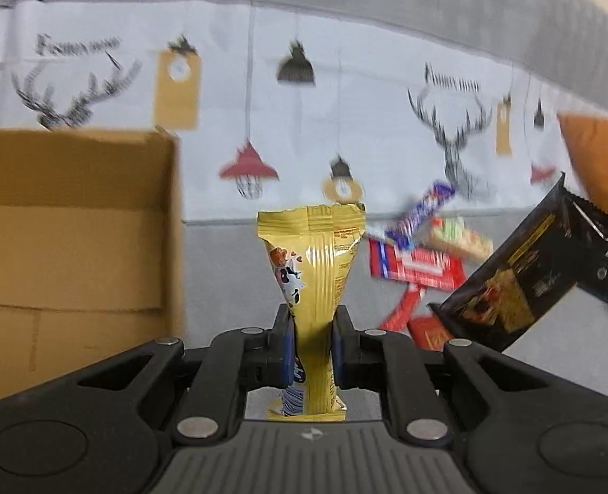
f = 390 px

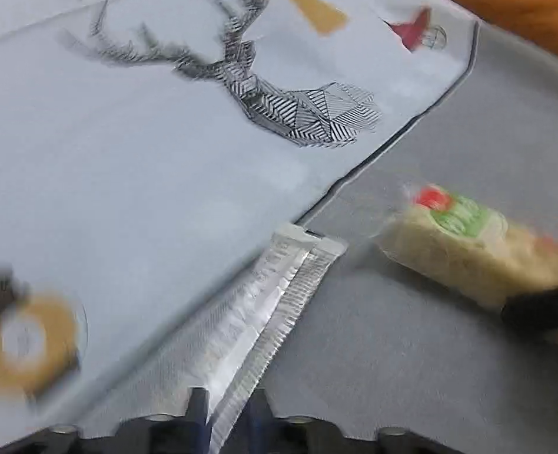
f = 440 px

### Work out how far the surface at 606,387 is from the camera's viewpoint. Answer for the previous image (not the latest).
approx. 0.425 m

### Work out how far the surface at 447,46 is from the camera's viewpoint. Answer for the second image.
approx. 0.419 m

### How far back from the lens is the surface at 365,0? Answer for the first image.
approx. 0.534 m

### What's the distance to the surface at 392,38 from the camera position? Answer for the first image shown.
approx. 0.570 m

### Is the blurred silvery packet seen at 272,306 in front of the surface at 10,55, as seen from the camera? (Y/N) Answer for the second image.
Y

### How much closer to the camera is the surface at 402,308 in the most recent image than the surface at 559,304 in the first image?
0.333 m

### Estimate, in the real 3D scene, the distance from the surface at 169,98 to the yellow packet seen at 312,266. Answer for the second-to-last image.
approx. 0.430 m

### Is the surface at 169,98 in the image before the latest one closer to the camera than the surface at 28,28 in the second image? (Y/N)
N

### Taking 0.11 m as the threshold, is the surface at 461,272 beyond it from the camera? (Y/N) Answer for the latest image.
Y

